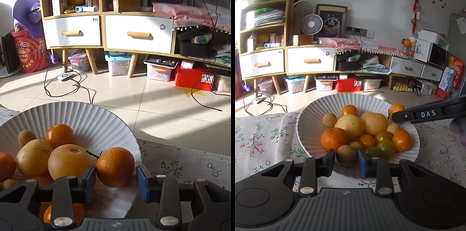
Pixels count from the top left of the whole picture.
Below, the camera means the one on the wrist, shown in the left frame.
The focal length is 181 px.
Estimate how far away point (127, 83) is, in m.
1.034
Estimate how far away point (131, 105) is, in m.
0.871
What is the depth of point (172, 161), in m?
0.225
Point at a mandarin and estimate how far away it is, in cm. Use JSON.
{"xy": [114, 166], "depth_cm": 13.3}
